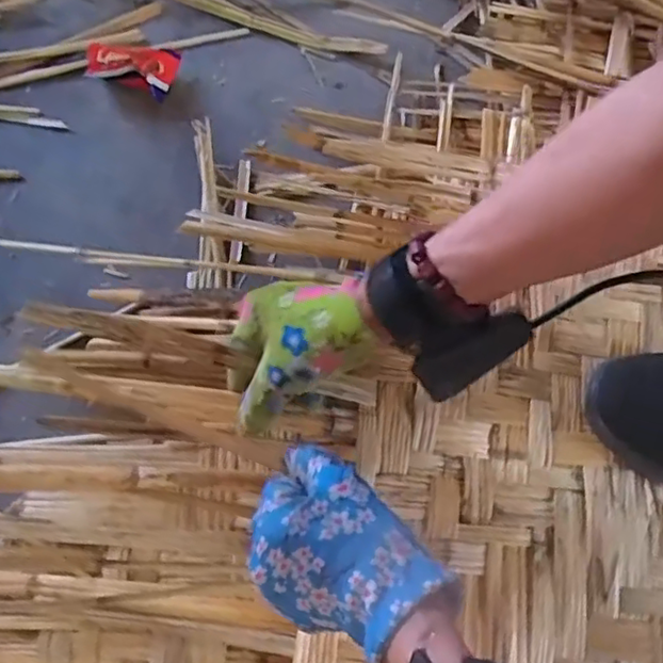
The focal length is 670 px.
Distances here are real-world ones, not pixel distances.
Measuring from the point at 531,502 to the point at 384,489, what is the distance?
102mm

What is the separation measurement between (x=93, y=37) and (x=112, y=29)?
1.8cm

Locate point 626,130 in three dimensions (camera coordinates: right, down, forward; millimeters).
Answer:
(114, -77, 259)

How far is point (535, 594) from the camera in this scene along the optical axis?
1.430 feet

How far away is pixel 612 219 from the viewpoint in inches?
11.09

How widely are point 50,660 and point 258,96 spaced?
1.473 ft

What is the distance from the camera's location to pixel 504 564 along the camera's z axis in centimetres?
43.9

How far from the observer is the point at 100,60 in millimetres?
538

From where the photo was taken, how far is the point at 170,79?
55.5cm

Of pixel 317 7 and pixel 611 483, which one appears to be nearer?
pixel 611 483

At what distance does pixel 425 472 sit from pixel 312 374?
119 millimetres

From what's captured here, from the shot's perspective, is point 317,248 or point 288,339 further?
point 317,248

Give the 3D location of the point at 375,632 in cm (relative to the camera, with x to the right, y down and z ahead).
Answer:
(2.1, 14.2, 31.7)

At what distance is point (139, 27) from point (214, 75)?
7.8 cm

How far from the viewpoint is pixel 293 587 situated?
0.335 m

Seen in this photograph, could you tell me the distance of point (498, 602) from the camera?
433 mm

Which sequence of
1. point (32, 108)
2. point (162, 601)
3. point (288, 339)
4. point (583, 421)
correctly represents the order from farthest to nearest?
point (32, 108) → point (583, 421) → point (162, 601) → point (288, 339)

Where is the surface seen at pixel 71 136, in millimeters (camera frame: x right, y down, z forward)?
(-214, -160, 554)

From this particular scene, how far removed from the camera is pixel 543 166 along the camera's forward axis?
295 millimetres

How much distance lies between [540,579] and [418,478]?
102 millimetres

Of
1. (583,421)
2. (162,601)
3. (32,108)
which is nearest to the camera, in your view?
(162,601)

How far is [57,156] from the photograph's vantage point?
55.0 cm

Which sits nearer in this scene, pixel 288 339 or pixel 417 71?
pixel 288 339
